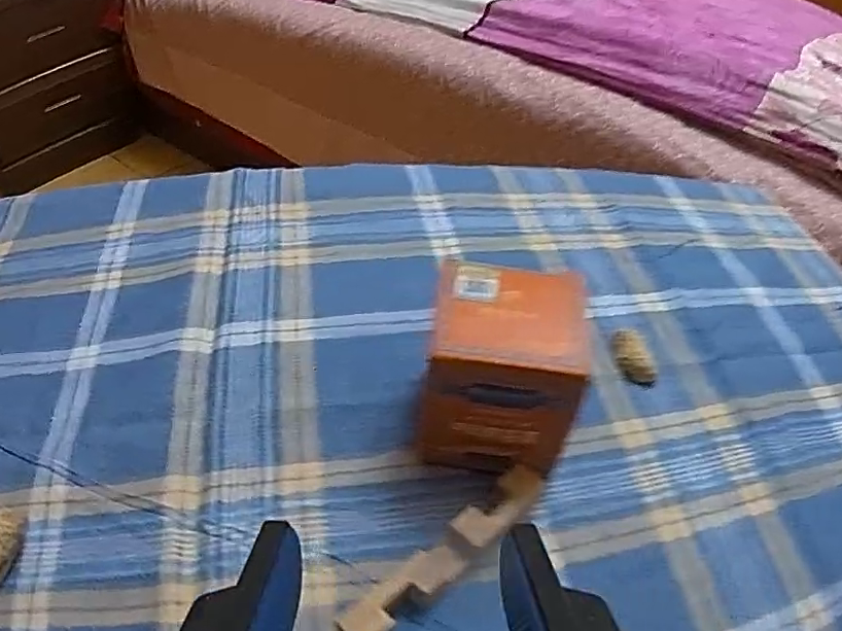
1. If the plaid cloth at [161, 367] were nudged toward the picture's centre line, which way would it travel, right or left?
Right.
2. To retreat from the plaid cloth at [161, 367], should a gripper at the image's centre head right or left in the picture?
Right.
